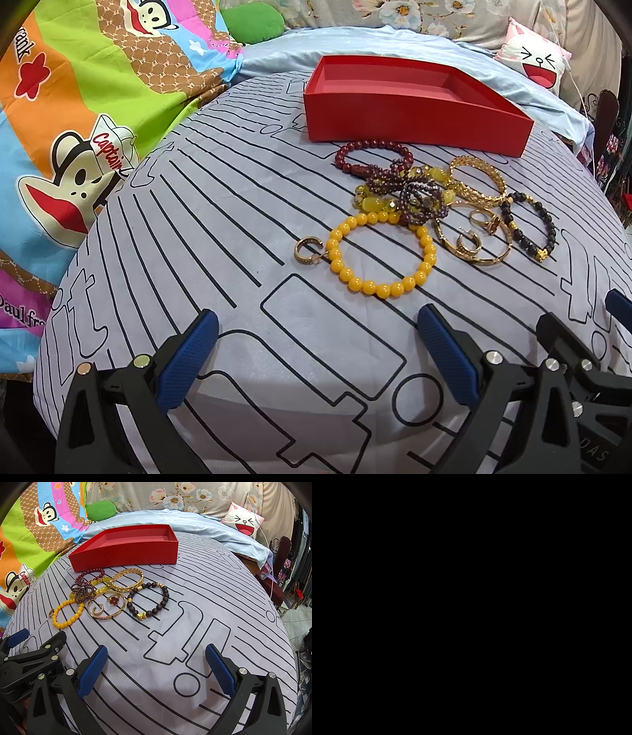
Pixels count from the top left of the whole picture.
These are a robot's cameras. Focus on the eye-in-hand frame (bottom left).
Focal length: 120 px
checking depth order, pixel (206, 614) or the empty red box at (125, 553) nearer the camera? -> pixel (206, 614)
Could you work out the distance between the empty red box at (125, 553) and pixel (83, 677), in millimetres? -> ~216 millimetres
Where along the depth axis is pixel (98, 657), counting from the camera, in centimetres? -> ~9.1 centimetres
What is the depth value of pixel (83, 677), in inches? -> ~2.4 inches
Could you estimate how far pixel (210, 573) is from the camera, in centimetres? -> ~21.4 centimetres
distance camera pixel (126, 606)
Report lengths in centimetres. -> ~16.3 centimetres
